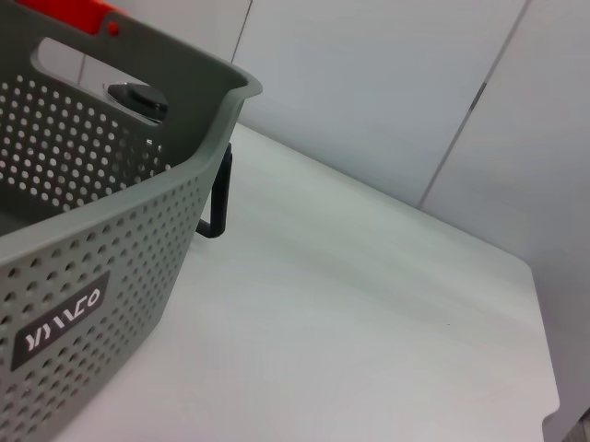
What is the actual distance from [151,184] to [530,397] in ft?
1.439

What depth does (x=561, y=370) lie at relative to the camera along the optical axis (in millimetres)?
921

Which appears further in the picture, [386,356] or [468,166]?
[468,166]

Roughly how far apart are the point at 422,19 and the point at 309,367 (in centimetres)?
61.2

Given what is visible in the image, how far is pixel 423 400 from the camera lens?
0.462 metres

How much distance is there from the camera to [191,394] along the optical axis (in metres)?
0.370

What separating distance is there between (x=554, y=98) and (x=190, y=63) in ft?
2.071

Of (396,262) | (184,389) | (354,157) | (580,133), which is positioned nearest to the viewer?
(184,389)

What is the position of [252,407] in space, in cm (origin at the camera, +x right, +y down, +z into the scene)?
(-2.5, 12.3, 38.0)

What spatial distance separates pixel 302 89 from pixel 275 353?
59.4cm

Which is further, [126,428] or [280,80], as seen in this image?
[280,80]

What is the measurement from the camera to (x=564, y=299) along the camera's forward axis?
2.917ft

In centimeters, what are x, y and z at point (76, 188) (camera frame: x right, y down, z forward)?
(-16.3, -2.8, 43.4)

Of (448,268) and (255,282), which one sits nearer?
(255,282)

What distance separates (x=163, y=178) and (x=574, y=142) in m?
0.740

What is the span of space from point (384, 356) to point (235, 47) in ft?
2.106

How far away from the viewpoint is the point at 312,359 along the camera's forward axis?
1.486 ft

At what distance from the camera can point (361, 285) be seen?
1.973 ft

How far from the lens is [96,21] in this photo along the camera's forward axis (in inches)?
15.55

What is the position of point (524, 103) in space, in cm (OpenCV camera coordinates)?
(34.5, -17.9, 83.3)

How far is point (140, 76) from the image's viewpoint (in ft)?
1.295

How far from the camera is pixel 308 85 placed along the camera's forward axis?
3.054ft

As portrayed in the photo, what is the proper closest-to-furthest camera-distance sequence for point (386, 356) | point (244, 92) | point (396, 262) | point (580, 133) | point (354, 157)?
point (244, 92)
point (386, 356)
point (396, 262)
point (580, 133)
point (354, 157)
